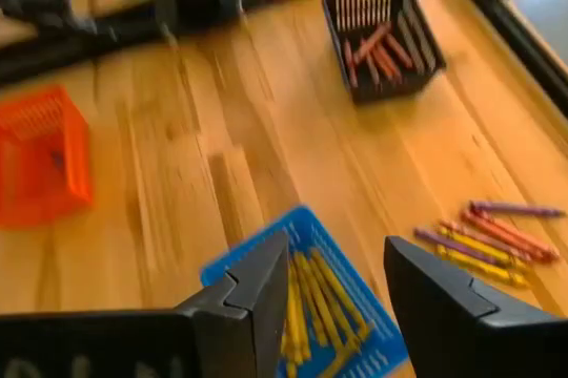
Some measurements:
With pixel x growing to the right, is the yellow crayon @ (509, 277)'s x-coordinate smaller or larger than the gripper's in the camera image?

larger

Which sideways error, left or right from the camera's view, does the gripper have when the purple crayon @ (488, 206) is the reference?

left

